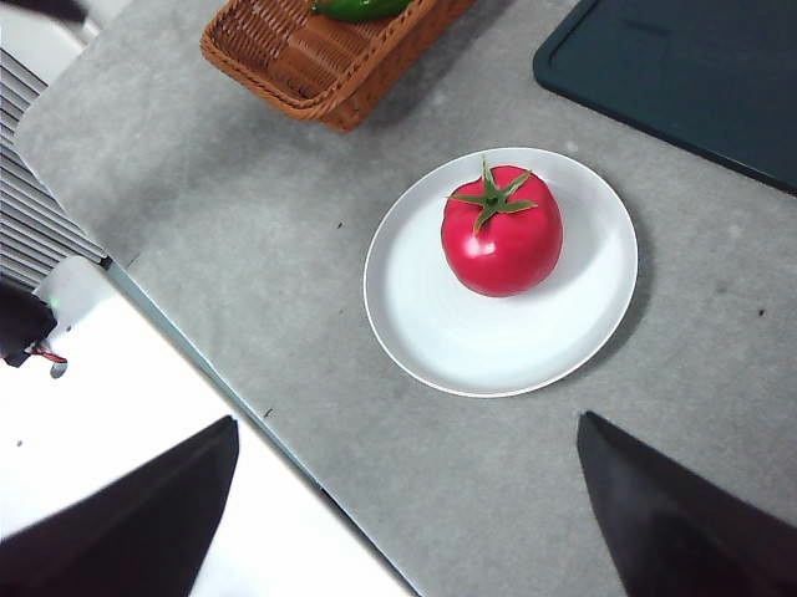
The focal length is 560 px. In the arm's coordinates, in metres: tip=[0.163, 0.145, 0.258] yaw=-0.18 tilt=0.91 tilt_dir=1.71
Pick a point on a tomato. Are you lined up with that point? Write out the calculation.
Tomato: pixel (502, 220)
Where the gripper would land if it went straight down: (559, 530)
Error right in the image ≈ -0.006 m
Error up in the image ≈ 0.167 m
Image right, in the arm's axes = (cos(yaw), sin(yaw)) = (cos(-0.18), sin(-0.18)) = (0.984, -0.179)
Image up, in the arm's axes = (-sin(yaw), cos(yaw)) = (0.179, 0.984)
Move = error right × image right + error up × image up = -0.006 × (0.984, -0.179) + 0.167 × (0.179, 0.984) = (0.024, 0.165) m
Goal = tip + move = (0.163, 0.145) + (0.024, 0.165) = (0.187, 0.310) m
Distance to move = √(0.024² + 0.165²) = 0.167 m
Lined up (within 0.02 m)? 0.167 ≥ 0.02, so no
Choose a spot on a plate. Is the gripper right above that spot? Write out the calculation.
Plate: pixel (461, 341)
Where the gripper would land if it went straight down: (559, 530)
Error right in the image ≈ -0.051 m
Error up in the image ≈ 0.119 m
Image right, in the arm's axes = (cos(yaw), sin(yaw)) = (cos(-0.18), sin(-0.18)) = (0.984, -0.179)
Image up, in the arm's axes = (-sin(yaw), cos(yaw)) = (0.179, 0.984)
Move = error right × image right + error up × image up = -0.051 × (0.984, -0.179) + 0.119 × (0.179, 0.984) = (-0.029, 0.126) m
Goal = tip + move = (0.163, 0.145) + (-0.029, 0.126) = (0.134, 0.271) m
Distance to move = √((-0.029)² + 0.126²) = 0.129 m
Lined up (within 0.02 m)? 0.129 ≥ 0.02, so no
